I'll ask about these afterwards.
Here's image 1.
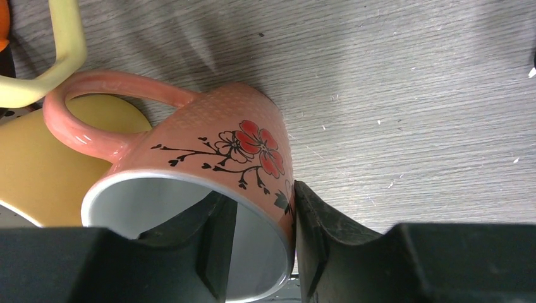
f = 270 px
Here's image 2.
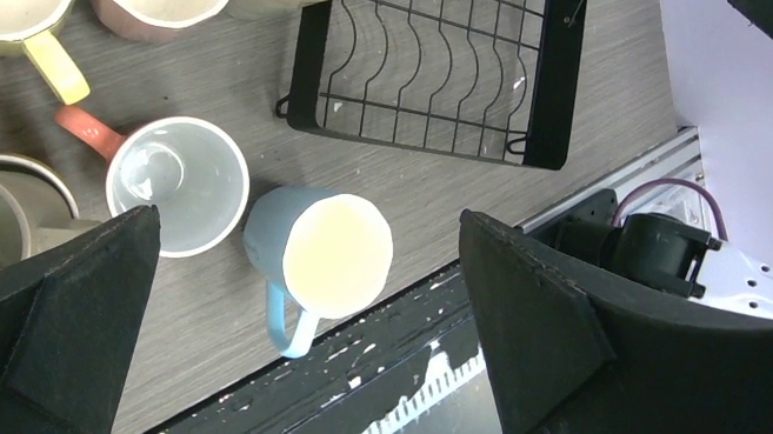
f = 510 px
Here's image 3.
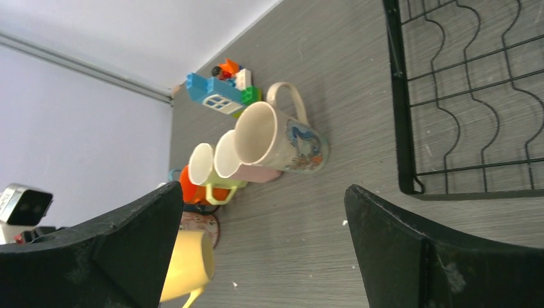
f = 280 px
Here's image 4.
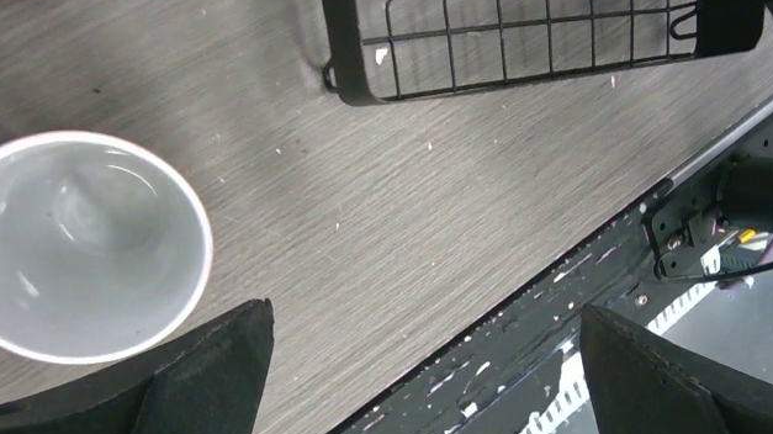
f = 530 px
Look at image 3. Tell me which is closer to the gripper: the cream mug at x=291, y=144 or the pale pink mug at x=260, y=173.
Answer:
The cream mug — that one's closer.
